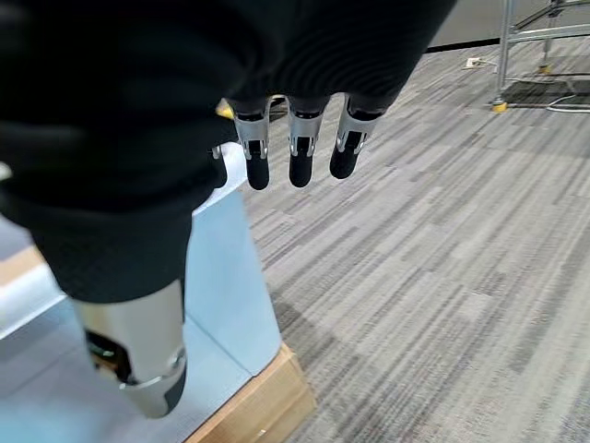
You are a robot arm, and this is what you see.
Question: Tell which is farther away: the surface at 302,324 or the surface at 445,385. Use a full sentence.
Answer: Checking the surface at 302,324 against the surface at 445,385, the farther from the camera turns out to be the surface at 302,324.

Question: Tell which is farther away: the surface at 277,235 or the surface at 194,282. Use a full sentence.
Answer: Checking the surface at 277,235 against the surface at 194,282, the farther from the camera turns out to be the surface at 277,235.

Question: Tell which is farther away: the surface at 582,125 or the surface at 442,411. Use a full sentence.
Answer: Checking the surface at 582,125 against the surface at 442,411, the farther from the camera turns out to be the surface at 582,125.

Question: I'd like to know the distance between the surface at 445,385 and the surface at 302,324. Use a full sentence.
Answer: In the real scene, the surface at 445,385 and the surface at 302,324 are separated by 0.336 m, point to point.

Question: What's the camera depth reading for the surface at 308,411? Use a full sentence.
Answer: As far as I can tell, the surface at 308,411 is 0.579 m from the camera.

